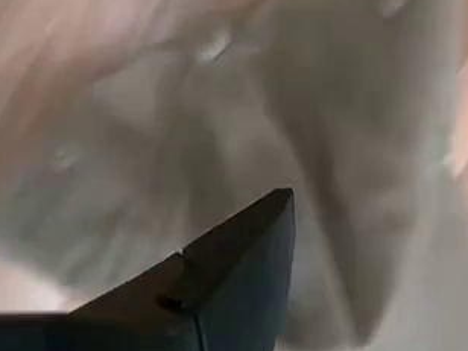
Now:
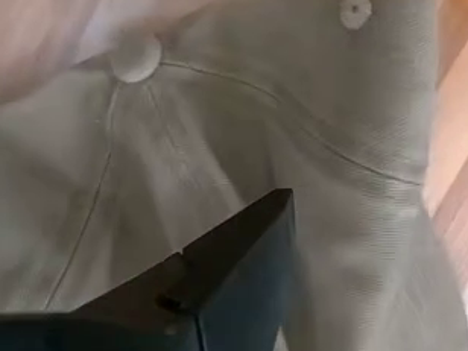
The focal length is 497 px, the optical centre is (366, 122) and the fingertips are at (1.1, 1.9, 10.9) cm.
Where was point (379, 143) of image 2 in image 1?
[405, 119]
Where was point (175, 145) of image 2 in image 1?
[241, 113]
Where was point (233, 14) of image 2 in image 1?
[287, 1]
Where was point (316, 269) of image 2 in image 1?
[355, 216]
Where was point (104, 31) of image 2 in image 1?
[180, 15]
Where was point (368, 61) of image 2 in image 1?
[398, 50]
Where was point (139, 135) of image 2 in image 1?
[210, 105]
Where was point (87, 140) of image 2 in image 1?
[167, 107]
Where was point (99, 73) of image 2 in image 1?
[177, 52]
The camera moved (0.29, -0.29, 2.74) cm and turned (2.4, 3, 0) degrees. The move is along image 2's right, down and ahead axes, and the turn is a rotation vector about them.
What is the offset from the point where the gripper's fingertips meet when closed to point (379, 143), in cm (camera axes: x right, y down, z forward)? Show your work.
Match in image 1: (405, 119)
Lens distortion: small
With the camera's turn undone = (405, 119) rotated by (-2.4, -3, 0) degrees = (379, 140)
Shift in y = 140 - 143 = -3 px, too small to triangulate
Estimated depth ≈ 13.4 cm
Right of the camera = (x - centre x) · depth / focal length = (379 - 366) · 13.4 / 497 = 0.4 cm
Down from the camera = (y - centre y) · depth / focal length = (143 - 122) · 13.4 / 497 = 0.6 cm
Offset = (right, down, depth) - fingertips = (0.4, 0.6, 13.4) - (1.1, 1.9, 10.9) = (-0.7, -1.3, 2.5) cm
Is that point where the fingertips would close? no
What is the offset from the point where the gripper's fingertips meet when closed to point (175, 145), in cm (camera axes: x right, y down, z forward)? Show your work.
Match in image 1: (241, 113)
Lens distortion: small
With the camera's turn undone = (241, 113) rotated by (-2.4, -3, 0) degrees = (213, 134)
Shift in x = 213 - 175 = 38 px
Pixels from centre = 213 - 366 = -153 px
Depth = (focal length · move right - pixels from centre · move ahead) / shift = (497 · 0.29 - (-153) · 2.74) / 38 = (144.13 - (-419.22)) / 38 = 563.35 / 38 = 14.8 cm
Right of the camera = (x - centre x) · depth / focal length = (175 - 366) · 14.8 / 497 = -5.7 cm
Down from the camera = (y - centre y) · depth / focal length = (145 - 122) · 14.8 / 497 = 0.7 cm
Offset = (right, down, depth) - fingertips = (-5.7, 0.7, 14.8) - (1.1, 1.9, 10.9) = (-6.8, -1.2, 3.9) cm
Is that point where the fingertips would close? no
